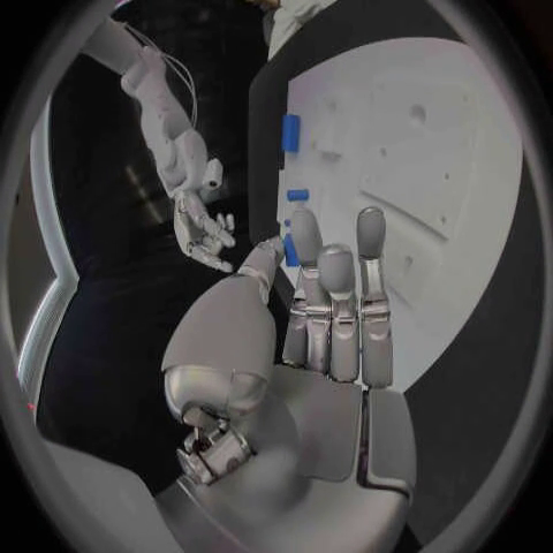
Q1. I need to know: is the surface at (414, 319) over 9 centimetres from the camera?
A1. yes

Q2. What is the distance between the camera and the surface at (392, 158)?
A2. The depth is 11.4 centimetres.

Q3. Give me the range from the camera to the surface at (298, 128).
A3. About 23.8 centimetres from the camera.

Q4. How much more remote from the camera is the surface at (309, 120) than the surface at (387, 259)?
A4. By about 6.7 centimetres.

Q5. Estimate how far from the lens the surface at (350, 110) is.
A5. The depth is 14.2 centimetres.

